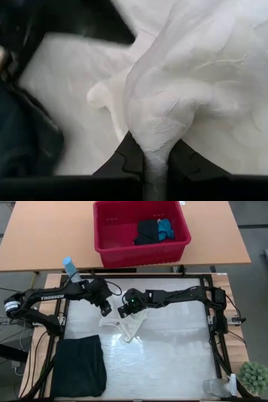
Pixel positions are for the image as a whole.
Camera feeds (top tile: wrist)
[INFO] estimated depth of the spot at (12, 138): 0.247 m
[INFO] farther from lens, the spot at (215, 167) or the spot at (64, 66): the spot at (64, 66)
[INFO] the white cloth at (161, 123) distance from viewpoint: 0.080 m
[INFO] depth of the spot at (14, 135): 0.247 m
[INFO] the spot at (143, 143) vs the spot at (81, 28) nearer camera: the spot at (143, 143)
